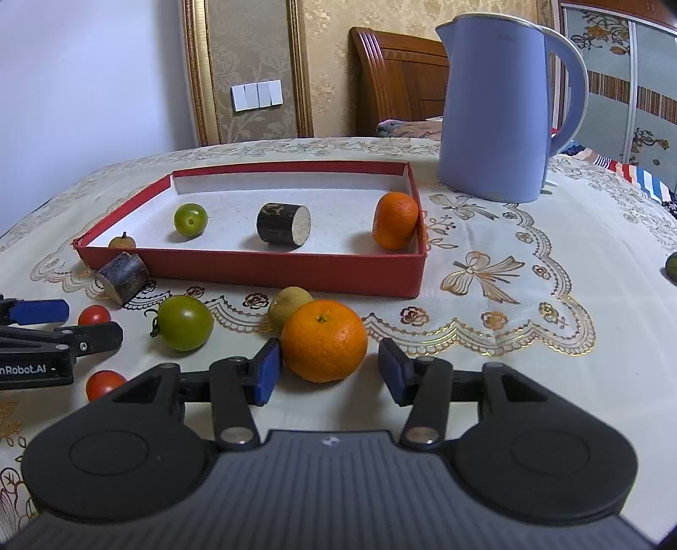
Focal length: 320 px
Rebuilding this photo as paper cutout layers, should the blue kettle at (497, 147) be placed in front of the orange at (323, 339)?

no

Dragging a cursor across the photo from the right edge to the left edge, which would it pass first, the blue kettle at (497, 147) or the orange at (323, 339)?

the blue kettle

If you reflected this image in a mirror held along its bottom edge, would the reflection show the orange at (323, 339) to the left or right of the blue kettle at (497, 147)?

left

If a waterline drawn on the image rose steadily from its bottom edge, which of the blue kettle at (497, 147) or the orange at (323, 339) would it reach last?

the blue kettle

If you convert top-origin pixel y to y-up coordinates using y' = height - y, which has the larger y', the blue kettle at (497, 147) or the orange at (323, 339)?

the blue kettle

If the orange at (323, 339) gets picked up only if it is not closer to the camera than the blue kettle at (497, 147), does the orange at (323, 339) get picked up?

no

